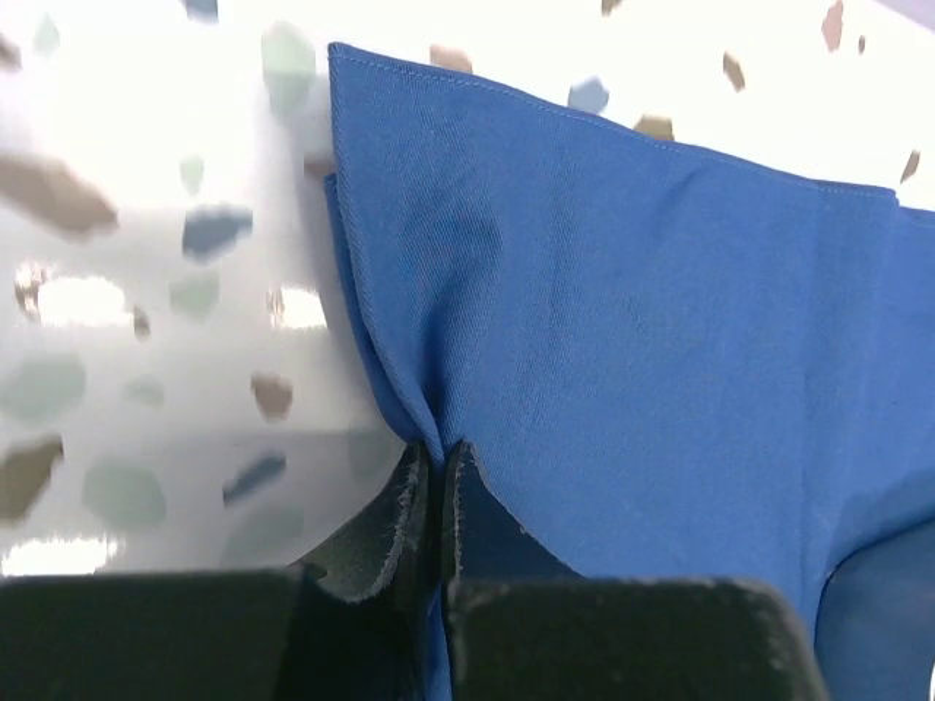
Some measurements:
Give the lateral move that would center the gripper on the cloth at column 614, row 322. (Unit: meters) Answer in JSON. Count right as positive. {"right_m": 0.050}
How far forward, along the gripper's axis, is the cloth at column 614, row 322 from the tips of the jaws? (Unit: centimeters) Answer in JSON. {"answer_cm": 4.1}
